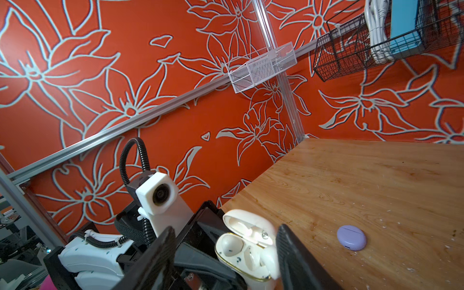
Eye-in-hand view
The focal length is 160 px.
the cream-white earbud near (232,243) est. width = 1.8 centimeters.
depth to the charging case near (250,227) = 14.0 centimeters.
